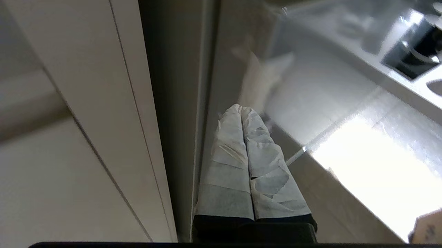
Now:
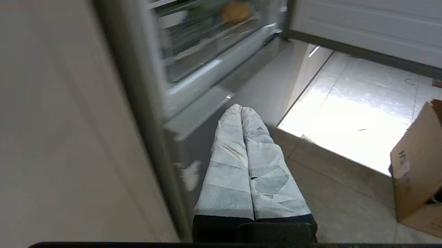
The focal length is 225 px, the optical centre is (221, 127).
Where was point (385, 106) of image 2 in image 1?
[431, 161]
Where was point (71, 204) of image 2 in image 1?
out of view
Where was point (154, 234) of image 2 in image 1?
out of view
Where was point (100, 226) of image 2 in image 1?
out of view
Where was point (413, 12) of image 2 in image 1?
out of view
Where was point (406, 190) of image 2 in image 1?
out of view
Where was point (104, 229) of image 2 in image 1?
out of view
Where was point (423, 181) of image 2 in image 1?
out of view
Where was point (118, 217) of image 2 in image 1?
out of view
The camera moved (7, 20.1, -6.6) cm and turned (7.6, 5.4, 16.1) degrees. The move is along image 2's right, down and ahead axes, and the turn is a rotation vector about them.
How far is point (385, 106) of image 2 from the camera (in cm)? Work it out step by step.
Match in image 1: (431, 161)
Lens distortion: small
Without the rotation = (431, 161) rotated by (-7.6, -5.4, -16.1) degrees = (402, 134)
Shift in y = 134 − 106 = 28 px
Pixels from centre = 134 − 127 = 7 px
Depth = (focal length × move down − pixels from centre × move ahead) / shift = (225 × 20.1 − 7 × (-6.6)) / 28 = (4522.5 − (-46.2)) / 28 = 4568.7 / 28 = 163.2 cm
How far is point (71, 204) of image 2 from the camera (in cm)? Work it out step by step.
Match in image 1: out of view, so can't triangulate
Depth by eye ≈ 39.8 cm
